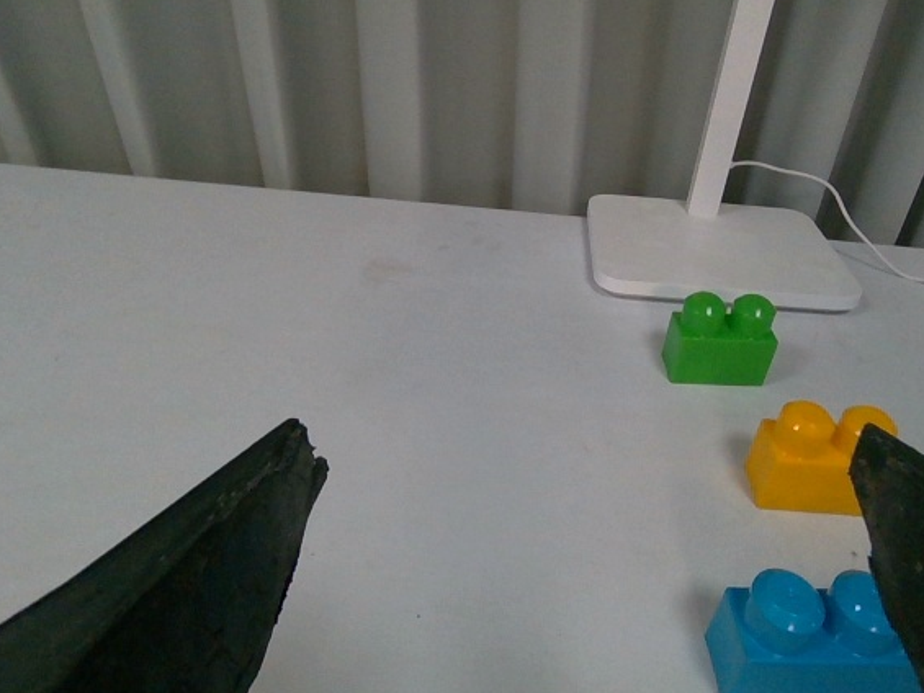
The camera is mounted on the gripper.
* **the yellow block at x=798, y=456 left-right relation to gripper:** right
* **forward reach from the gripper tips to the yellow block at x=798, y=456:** 17.5 centimeters
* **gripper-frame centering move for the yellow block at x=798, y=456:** right 13.6 centimeters, down 15.9 centimeters
